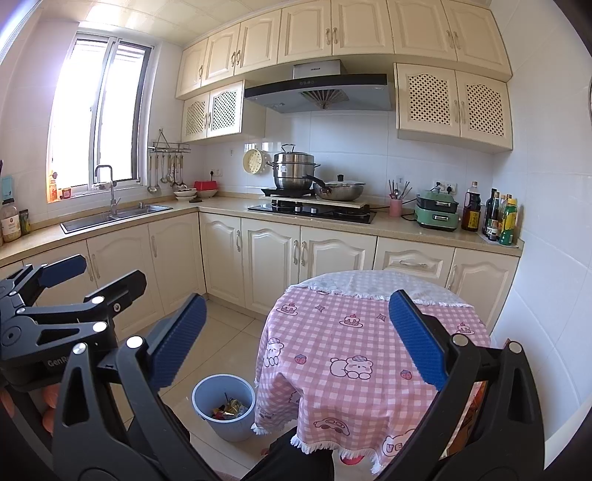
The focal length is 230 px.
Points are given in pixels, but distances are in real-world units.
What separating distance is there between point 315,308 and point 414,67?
1.405 metres

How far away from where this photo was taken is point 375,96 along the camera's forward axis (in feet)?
3.805

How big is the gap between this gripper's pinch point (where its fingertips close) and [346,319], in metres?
0.438

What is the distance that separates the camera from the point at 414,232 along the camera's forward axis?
1.002 meters

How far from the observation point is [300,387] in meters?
0.319

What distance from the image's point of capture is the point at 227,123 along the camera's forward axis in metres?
1.624

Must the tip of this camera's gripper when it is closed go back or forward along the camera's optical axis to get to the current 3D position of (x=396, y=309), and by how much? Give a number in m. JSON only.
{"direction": "back", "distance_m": 0.025}

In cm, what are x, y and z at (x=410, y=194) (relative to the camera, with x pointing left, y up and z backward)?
(-78.6, 23.6, -143.7)

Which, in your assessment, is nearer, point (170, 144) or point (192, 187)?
point (170, 144)

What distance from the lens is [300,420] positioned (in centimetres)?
31.8

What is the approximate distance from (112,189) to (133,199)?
298 millimetres

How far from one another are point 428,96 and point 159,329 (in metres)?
1.478

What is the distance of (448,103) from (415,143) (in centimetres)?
43.1

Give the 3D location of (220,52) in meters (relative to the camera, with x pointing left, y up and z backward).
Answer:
(0.633, 1.446, -1.392)

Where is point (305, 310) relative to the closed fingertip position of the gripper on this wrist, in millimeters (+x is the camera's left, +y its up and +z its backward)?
(-21, -169, -418)

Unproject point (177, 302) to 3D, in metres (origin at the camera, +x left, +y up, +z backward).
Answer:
(0.876, -0.549, -1.450)

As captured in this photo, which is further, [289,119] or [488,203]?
[289,119]

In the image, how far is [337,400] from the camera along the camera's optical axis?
285 mm

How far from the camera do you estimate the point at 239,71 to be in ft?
4.471

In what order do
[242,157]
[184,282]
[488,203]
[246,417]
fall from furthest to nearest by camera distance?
[242,157]
[184,282]
[488,203]
[246,417]

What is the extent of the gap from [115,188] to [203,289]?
1081 millimetres

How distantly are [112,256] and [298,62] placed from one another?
5.353ft

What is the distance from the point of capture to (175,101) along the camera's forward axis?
1.709 meters

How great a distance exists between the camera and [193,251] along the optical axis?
1555 millimetres

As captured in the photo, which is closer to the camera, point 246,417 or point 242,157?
point 246,417

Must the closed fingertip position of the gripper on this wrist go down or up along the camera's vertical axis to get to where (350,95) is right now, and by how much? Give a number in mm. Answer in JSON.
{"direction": "up", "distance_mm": 854}

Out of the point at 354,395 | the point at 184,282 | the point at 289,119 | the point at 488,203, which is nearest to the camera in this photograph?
the point at 354,395
